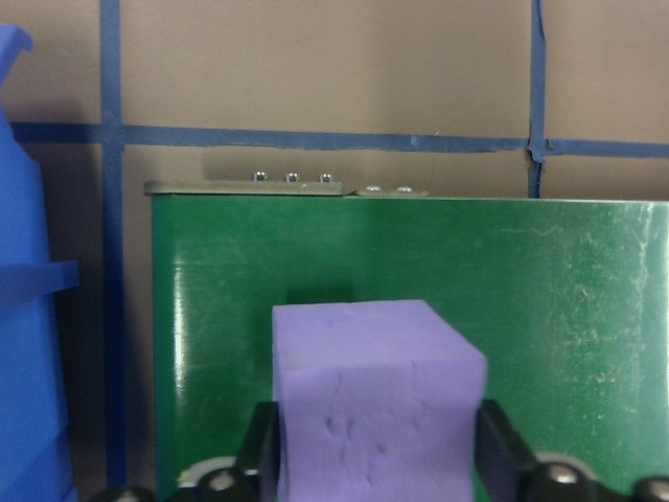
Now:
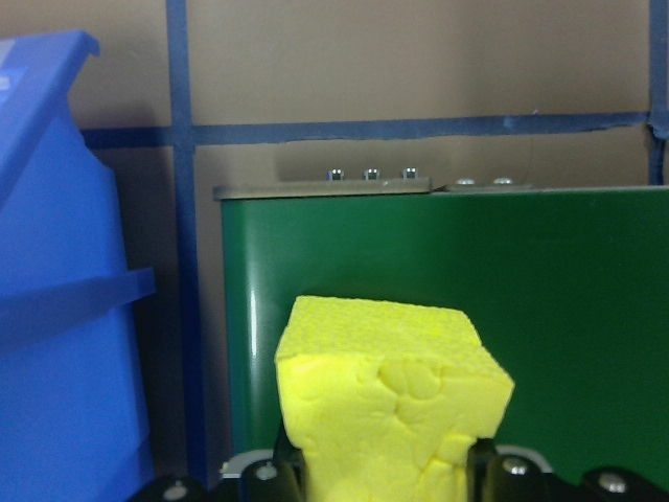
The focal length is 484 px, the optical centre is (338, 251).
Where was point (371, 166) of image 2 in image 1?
[292, 171]
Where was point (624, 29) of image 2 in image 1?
[510, 68]
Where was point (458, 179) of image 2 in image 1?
[367, 186]
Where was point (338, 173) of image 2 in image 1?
[262, 174]
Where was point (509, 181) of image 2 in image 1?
[409, 189]
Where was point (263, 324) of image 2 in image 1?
[189, 314]
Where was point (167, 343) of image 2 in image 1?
[89, 335]
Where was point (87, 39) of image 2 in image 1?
[20, 34]
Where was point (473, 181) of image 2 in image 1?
[379, 188]
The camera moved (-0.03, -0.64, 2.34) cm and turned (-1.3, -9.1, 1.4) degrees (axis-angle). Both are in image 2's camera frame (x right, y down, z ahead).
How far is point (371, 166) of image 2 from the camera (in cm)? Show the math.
Same point in image 1: (292, 171)
Lens distortion: small
With the camera's turn undone = (292, 171) rotated by (1.3, 9.1, -1.4) degrees = (367, 160)
Disparity in y = 160 - 166 = -6 px, too small to triangulate
Depth ≈ 24.7 cm
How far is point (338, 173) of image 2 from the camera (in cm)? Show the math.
Same point in image 1: (262, 174)
Lens distortion: small
With the camera's turn undone = (262, 174) rotated by (1.3, 9.1, -1.4) degrees = (337, 165)
Disparity in y = 165 - 173 = -8 px, too small to triangulate
Depth ≈ 24.5 cm
